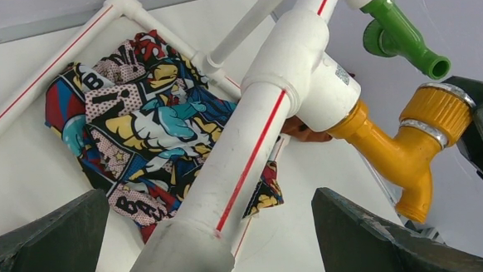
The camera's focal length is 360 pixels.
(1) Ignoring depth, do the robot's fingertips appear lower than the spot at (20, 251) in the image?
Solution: No.
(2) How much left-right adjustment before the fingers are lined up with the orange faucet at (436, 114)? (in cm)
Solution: My estimate is 14.3 cm right.
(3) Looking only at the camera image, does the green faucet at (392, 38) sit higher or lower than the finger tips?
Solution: In the camera image, the green faucet at (392, 38) appears higher than the finger tips.
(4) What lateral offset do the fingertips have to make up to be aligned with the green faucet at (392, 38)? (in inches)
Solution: Looks like 6.4 in right.
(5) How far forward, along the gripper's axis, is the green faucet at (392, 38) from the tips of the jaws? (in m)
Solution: About 0.194 m along the axis.
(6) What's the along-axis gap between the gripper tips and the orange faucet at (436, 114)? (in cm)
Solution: That'd be 7.7 cm.
